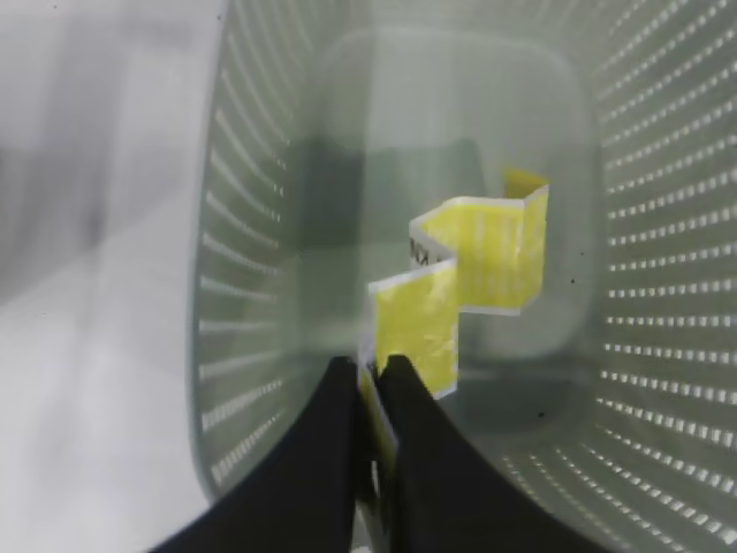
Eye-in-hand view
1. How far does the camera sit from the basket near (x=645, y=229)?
9 in.
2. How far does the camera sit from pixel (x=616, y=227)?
9 in.
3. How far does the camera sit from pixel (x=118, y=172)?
9 in.
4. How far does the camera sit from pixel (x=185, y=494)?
8 in.
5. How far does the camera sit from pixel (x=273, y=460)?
3 in.
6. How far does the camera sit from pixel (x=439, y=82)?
9 in.
